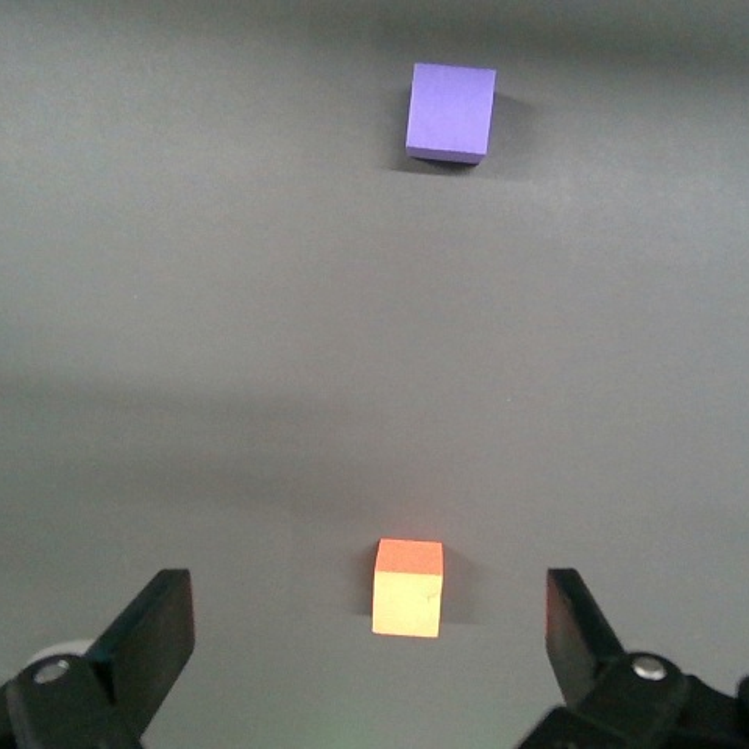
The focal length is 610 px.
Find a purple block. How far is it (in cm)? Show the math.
Position in the image: (451, 111)
Edge pixels: (409, 109), (490, 118)
Apparent size = √((490 − 409)² + (118 − 109)²) = 81 px
True size ≈ 6.1 cm
Distance = focal length × true size / apparent size = 610 × 6.1 / 81 = 45.9 cm
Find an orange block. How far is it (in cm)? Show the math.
Position in the image: (409, 589)
Edge pixels: (404, 635), (411, 540)
Apparent size = √((411 − 404)² + (635 − 540)²) = 95 px
True size ≈ 8.4 cm
Distance = focal length × true size / apparent size = 610 × 8.4 / 95 = 53.9 cm
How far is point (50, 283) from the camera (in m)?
0.552
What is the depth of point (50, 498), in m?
0.596
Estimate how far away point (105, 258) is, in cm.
54.5
